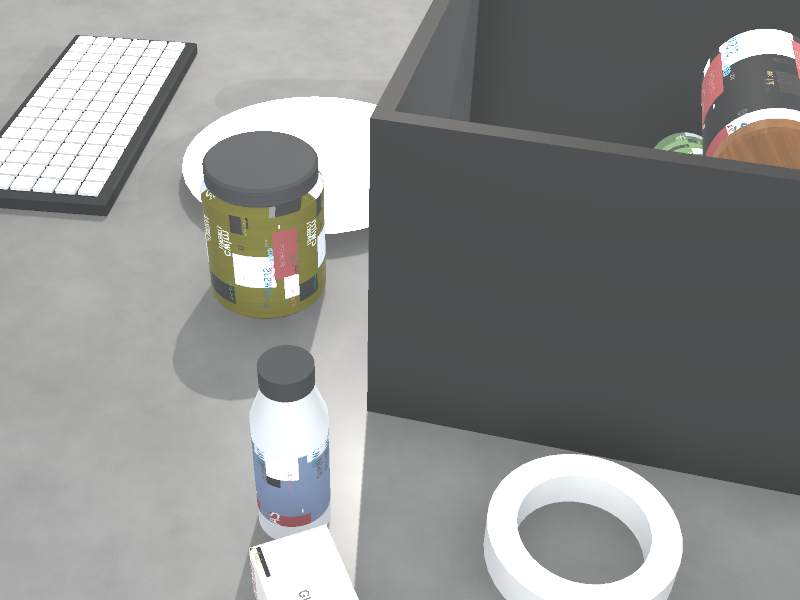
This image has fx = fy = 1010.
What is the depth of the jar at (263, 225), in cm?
72.4
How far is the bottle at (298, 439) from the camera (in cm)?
54.5
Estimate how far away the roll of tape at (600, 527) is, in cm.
57.6
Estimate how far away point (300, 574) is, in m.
0.523
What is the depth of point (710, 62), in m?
0.687
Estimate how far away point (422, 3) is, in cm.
118.1
